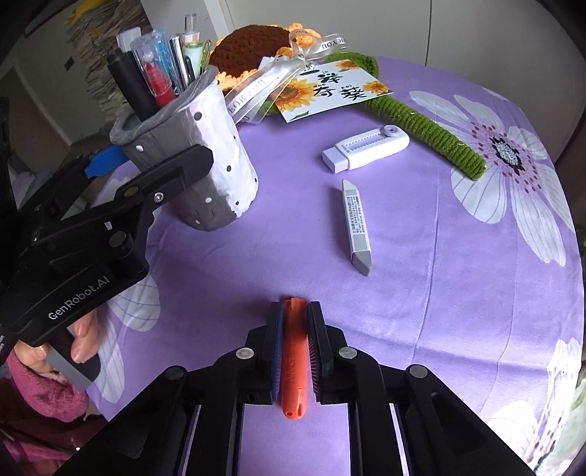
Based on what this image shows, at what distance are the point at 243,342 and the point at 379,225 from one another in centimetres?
11.4

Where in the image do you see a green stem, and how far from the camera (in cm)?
[427,130], 16.1 cm

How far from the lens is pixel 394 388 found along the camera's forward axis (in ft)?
0.193

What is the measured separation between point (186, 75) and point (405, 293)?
169 millimetres

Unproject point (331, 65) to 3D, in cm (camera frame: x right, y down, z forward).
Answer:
(4.3, -19.6, 20.7)

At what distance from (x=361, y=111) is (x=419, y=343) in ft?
0.709

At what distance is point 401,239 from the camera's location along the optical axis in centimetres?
14.0

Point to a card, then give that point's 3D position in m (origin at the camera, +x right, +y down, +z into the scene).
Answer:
(336, 91), at (0.041, -0.140, 0.186)

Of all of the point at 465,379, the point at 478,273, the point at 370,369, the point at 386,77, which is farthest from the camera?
the point at 386,77

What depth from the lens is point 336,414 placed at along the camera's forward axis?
9.7cm

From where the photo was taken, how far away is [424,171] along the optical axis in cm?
16.3

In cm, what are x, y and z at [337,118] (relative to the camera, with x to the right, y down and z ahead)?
(4.4, -12.0, 20.7)

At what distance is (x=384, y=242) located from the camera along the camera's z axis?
14.1 cm

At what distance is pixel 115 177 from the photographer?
0.237 meters

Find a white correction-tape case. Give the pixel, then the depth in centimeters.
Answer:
(366, 145), 16.4 centimeters

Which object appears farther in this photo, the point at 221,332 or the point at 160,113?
the point at 221,332

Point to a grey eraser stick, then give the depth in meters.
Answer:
(355,224), 0.133 meters

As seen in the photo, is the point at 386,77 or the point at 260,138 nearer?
the point at 260,138

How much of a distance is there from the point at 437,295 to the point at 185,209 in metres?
0.173

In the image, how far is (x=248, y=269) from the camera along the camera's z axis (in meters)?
0.146

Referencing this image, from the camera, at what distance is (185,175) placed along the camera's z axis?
0.103 m
